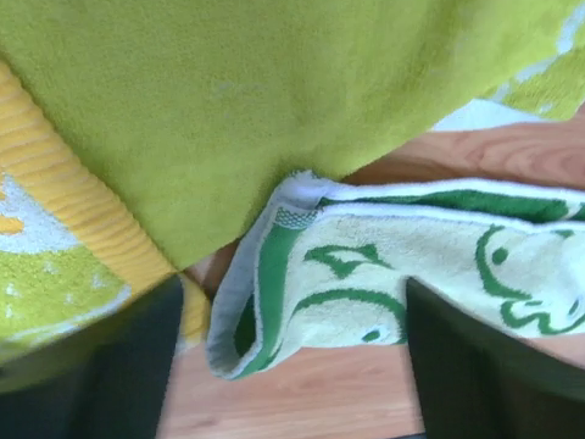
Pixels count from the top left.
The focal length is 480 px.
Depth-wise, along the approach, the lemon towel @ [21, 249] lies in front of the fingers by 8 millimeters.
The gripper's remaining advance to be level with the green towel @ [205, 60] is 31 millimeters.
The lateral move that lines the hand up with the lemon towel @ [21, 249] is 86 millimeters left.
To grasp the green towel @ [205, 60], the jaws have to slide left.
